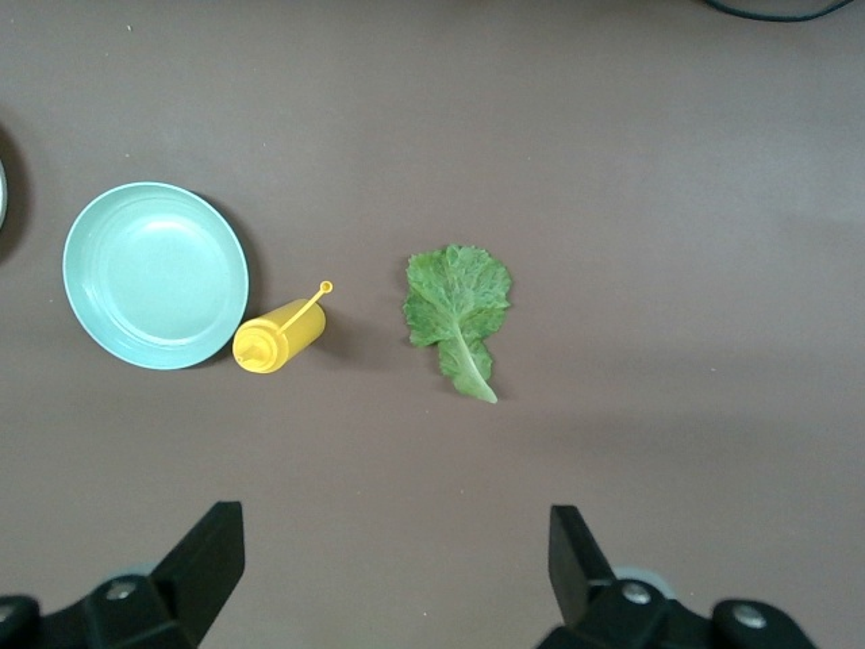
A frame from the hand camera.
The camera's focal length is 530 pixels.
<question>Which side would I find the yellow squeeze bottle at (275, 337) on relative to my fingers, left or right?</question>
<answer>Left.</answer>
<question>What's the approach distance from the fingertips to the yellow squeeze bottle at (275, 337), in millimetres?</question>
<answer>That'd be 274 mm.</answer>
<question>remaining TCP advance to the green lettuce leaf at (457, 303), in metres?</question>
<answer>Approximately 0.394 m.</answer>
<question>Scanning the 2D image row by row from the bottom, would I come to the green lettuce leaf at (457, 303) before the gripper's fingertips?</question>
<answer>No.</answer>
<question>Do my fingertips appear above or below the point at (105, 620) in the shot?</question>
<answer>The fingertips appear above the point at (105, 620) in the shot.</answer>
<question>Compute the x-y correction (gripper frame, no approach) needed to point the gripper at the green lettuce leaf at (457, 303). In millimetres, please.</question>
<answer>Move the gripper 37 mm to the right and 39 mm up.</answer>
